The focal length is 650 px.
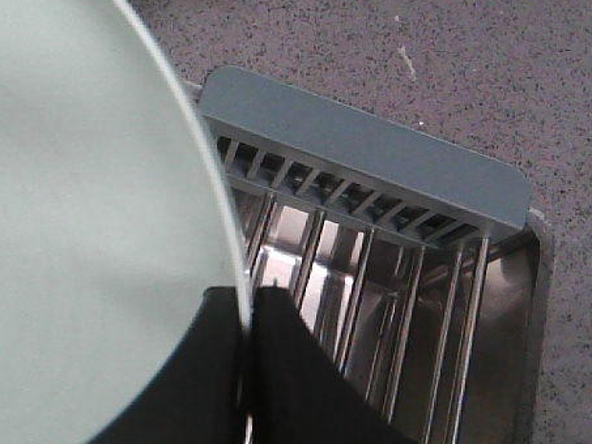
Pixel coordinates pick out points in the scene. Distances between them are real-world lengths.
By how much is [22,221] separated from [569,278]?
0.995 ft

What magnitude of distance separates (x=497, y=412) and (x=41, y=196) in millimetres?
285

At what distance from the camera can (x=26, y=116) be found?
0.139m

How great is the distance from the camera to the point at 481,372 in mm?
370

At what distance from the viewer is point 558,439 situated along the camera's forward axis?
33.7 centimetres

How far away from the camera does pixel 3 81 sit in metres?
0.138

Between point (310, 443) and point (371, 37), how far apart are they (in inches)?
13.50

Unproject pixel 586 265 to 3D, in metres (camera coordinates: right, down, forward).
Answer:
(0.157, 0.023, 0.369)

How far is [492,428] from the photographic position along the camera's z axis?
0.352 m

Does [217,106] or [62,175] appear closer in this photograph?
[62,175]

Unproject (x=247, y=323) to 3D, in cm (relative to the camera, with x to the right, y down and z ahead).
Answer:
(-0.8, 1.7, 10.6)

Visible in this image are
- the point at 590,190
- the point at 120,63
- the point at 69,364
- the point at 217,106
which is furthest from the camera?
the point at 590,190

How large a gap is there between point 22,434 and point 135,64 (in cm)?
9.2

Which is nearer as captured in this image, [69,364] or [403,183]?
[69,364]

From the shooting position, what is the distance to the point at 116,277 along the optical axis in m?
0.143

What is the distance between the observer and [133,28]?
119mm

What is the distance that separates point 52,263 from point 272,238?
0.251 metres

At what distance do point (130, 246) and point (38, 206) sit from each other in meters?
0.024

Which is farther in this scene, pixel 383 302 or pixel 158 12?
pixel 383 302

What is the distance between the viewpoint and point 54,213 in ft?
0.470

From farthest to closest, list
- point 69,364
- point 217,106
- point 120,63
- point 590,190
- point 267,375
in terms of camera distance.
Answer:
point 590,190
point 217,106
point 69,364
point 120,63
point 267,375

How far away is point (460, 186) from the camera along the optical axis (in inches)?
14.30

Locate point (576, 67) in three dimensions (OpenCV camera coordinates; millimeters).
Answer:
(172, -96, 408)
